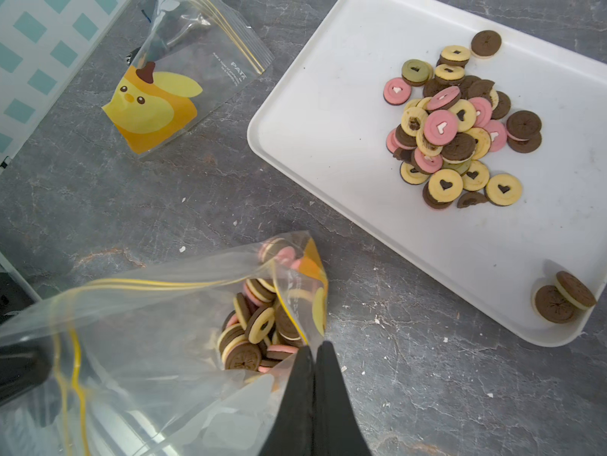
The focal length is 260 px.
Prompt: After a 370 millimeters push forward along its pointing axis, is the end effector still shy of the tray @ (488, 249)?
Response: No

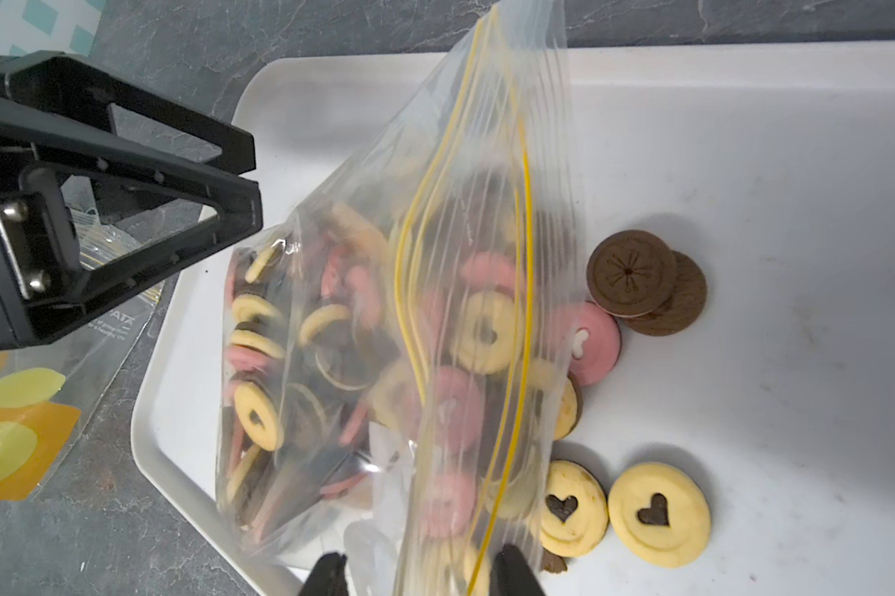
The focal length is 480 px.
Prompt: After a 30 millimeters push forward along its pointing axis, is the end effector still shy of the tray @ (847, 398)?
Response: Yes

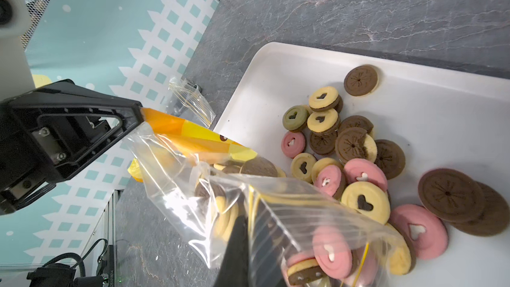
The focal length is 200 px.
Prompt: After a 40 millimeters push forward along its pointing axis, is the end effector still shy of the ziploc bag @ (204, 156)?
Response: Yes

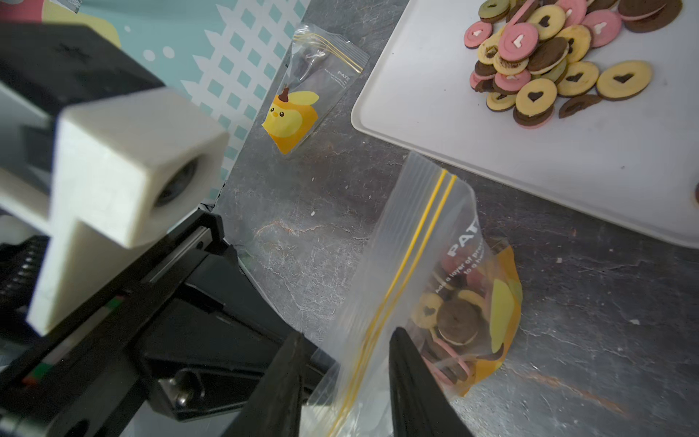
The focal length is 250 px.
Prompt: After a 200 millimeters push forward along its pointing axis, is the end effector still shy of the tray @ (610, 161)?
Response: No

